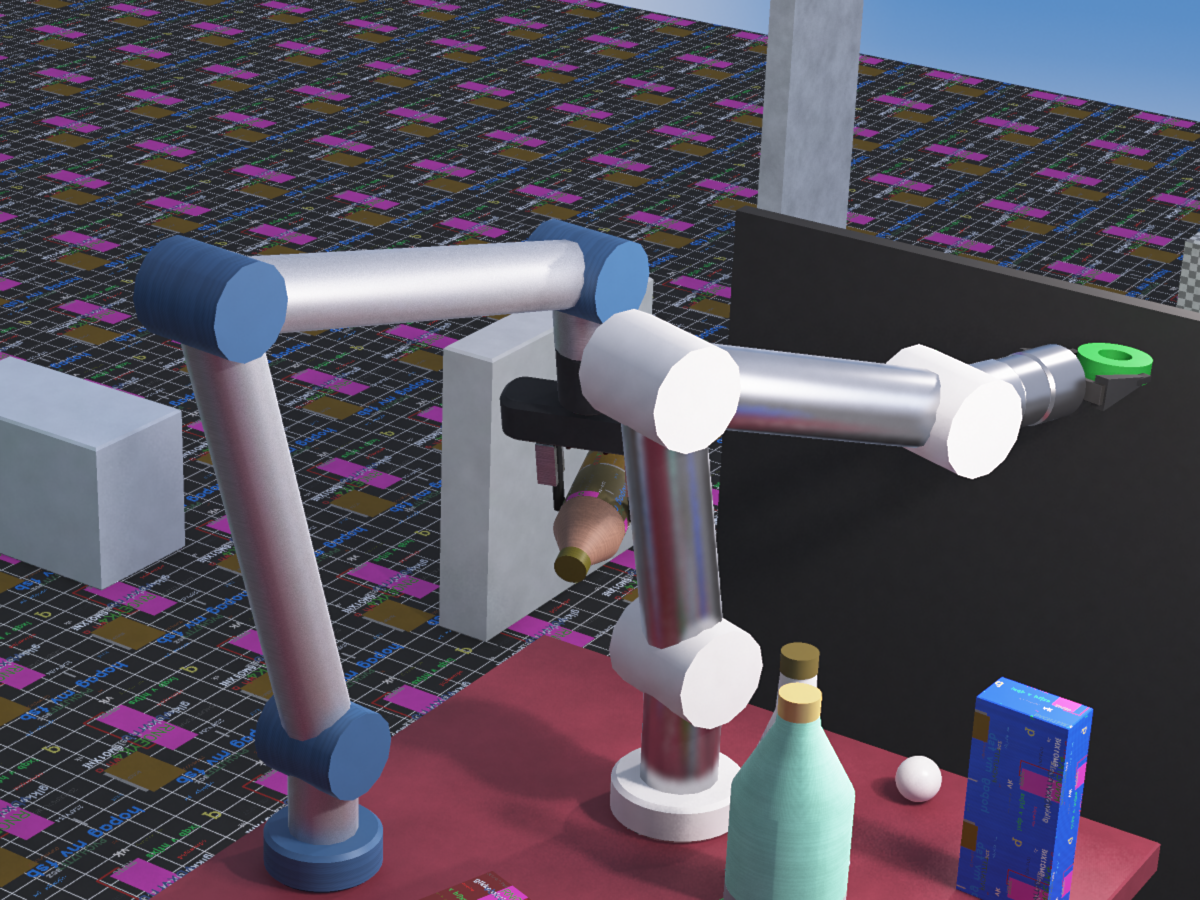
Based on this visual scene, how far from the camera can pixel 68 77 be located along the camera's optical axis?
22.058 feet

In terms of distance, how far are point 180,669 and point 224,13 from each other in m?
3.678

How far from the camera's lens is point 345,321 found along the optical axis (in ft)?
6.682

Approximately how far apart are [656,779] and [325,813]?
290 millimetres

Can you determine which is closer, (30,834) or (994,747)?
(994,747)

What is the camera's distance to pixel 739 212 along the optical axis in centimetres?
277.3

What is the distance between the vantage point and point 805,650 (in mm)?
2131

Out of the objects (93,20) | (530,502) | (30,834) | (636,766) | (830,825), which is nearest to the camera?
(830,825)

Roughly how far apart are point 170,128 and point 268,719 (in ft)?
14.302

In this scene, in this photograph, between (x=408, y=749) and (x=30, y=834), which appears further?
(x=30, y=834)

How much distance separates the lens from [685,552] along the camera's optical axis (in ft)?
7.212

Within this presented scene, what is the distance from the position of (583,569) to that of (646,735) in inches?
6.39

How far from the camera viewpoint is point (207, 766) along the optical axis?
12.268ft

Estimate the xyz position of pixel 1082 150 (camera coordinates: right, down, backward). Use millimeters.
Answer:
(1148, -713, -6485)

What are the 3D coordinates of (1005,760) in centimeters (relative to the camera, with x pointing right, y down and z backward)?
(32.4, 24.8, -217.8)

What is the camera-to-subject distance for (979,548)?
274.6 cm

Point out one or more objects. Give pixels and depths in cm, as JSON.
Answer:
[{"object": "bottle", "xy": [591, 516], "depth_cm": 238.9}]

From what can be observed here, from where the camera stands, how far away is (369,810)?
226.2 centimetres
